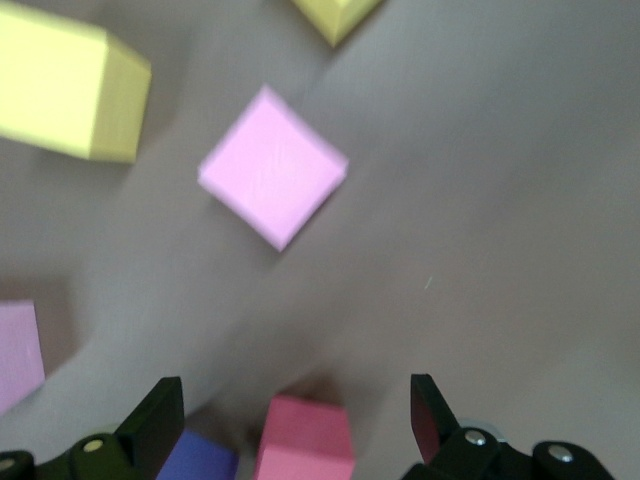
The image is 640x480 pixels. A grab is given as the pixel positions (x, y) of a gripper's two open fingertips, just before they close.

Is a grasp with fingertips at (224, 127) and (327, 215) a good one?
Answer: Yes

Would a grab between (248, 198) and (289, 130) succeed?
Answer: No

